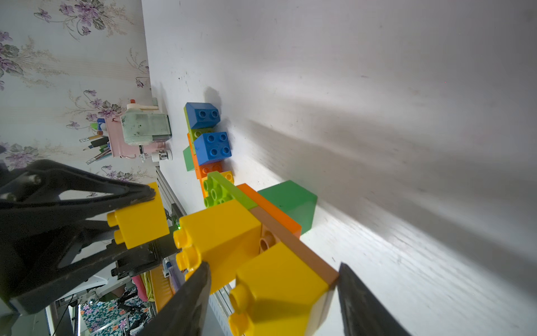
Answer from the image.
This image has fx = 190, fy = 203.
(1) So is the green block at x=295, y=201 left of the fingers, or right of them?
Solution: To line up with the green block at x=295, y=201, the gripper must shift right.
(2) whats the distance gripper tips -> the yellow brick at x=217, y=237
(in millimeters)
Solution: The yellow brick at x=217, y=237 lies roughly 32 mm from the fingertips.
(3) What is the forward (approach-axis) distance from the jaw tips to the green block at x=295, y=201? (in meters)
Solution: The forward offset of the green block at x=295, y=201 from the gripper's fingertips along the gripper's pointing direction is 0.057 m.
